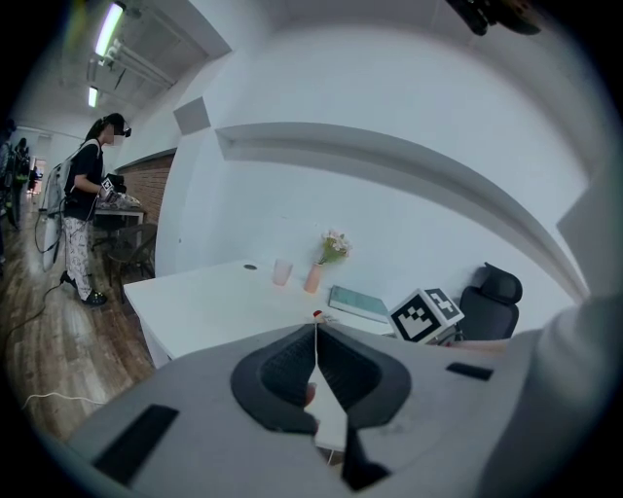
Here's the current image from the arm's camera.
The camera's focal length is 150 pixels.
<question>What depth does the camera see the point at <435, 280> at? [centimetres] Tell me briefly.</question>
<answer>The estimated depth of the point at <435, 280> from the camera is 58.6 centimetres.</answer>
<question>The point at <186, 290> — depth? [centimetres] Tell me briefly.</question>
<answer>From where the picture was taken, the point at <186, 290> is about 34.8 centimetres away.</answer>
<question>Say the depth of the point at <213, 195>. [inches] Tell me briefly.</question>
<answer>The distance from the camera to the point at <213, 195> is 33.7 inches.</answer>
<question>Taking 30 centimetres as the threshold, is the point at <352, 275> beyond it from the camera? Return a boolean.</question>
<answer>true</answer>
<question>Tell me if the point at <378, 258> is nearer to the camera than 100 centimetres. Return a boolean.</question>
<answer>true</answer>
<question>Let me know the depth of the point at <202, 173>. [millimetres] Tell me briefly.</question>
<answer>The depth of the point at <202, 173> is 731 millimetres.</answer>
